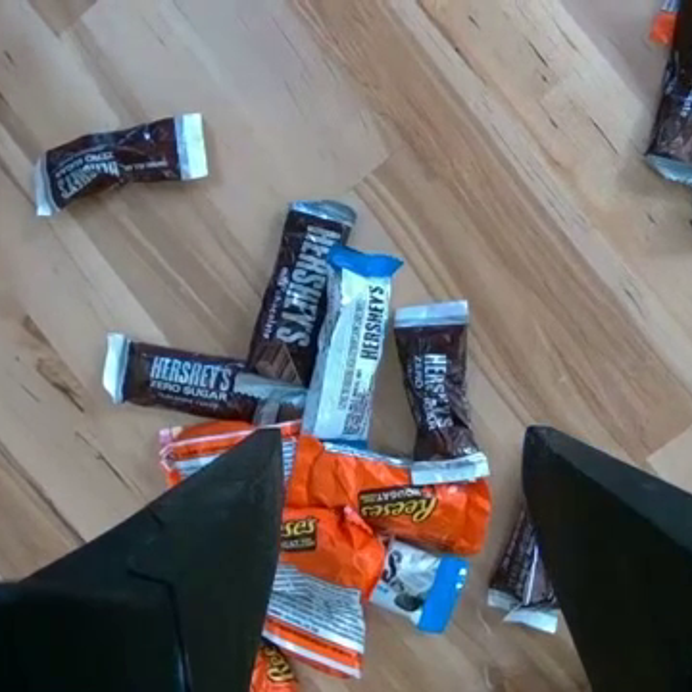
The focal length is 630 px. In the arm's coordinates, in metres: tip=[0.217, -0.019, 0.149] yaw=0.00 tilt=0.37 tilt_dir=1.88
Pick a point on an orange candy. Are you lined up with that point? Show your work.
Orange candy: pixel (381, 510)
Spot straight below the gripper: (421, 390)
Error right in the image ≈ -0.016 m
Error up in the image ≈ -0.049 m
Image right, in the arm's axes = (cos(yaw), sin(yaw)) = (cos(0.00), sin(0.00)) = (1.000, 0.000)
Image up, in the arm's axes = (-sin(yaw), cos(yaw)) = (0.000, 1.000)
Move = error right · image right + error up · image up = -0.016 · (1.000, 0.000) + (-0.049) · (0.000, 1.000) = (-0.016, -0.049) m
New position = tip + move = (0.217, -0.019) + (-0.016, -0.049) = (0.201, -0.068) m
Distance to move = √((-0.016)² + (-0.049)²) = 0.052 m
Lined up (within 0.02 m)? 0.052 ≥ 0.02, so no
